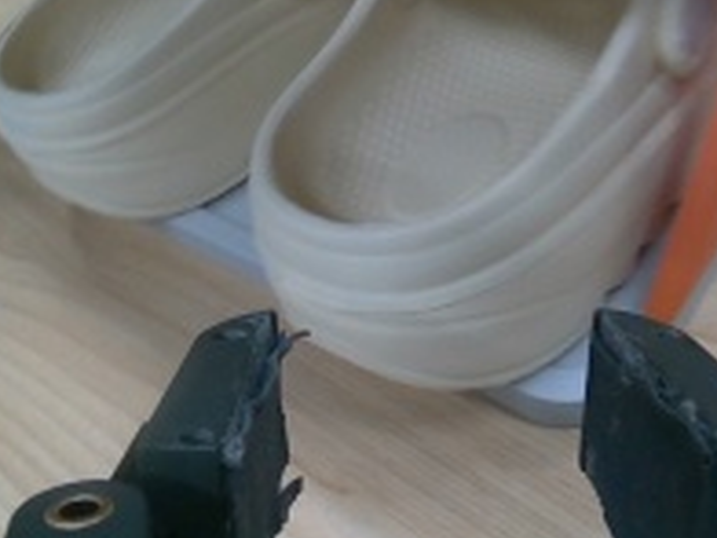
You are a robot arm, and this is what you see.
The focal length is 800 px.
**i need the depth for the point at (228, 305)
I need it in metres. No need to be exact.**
0.25

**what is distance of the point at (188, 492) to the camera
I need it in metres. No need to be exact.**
0.07

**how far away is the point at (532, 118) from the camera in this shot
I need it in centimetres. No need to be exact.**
20

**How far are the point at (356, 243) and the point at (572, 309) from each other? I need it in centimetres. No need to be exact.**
5

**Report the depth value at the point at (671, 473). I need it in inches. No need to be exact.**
3

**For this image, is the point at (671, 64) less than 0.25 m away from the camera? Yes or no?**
Yes.

